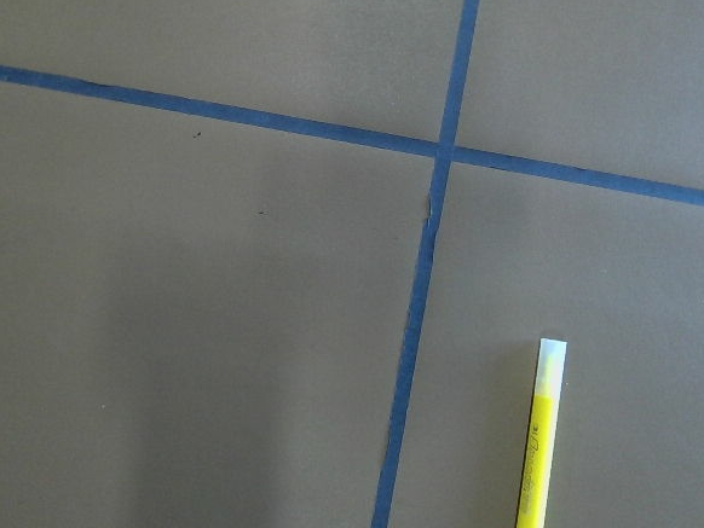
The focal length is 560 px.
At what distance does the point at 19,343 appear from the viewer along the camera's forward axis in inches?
13.90

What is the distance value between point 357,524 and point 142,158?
27.1 cm

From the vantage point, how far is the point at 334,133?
1.191 ft

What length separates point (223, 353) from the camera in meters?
0.356

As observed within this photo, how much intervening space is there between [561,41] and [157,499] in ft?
1.293

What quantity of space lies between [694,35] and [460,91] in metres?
0.162

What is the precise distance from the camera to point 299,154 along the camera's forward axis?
1.188 feet

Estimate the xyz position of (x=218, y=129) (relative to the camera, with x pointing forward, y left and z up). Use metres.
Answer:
(0.362, 0.086, 0.087)

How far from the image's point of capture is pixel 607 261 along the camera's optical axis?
1.193 ft

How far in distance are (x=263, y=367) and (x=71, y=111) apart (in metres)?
0.206

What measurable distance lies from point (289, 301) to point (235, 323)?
0.122 ft

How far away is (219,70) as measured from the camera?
14.30 inches

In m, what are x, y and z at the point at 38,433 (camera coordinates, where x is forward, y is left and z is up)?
(0.351, 0.198, -0.107)

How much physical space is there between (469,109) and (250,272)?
0.177 meters

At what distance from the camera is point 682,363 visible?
14.26 inches

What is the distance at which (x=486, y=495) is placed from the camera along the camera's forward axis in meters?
0.356

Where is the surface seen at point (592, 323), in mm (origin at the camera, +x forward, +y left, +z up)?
(362, -155, -38)

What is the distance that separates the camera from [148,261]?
14.06 inches
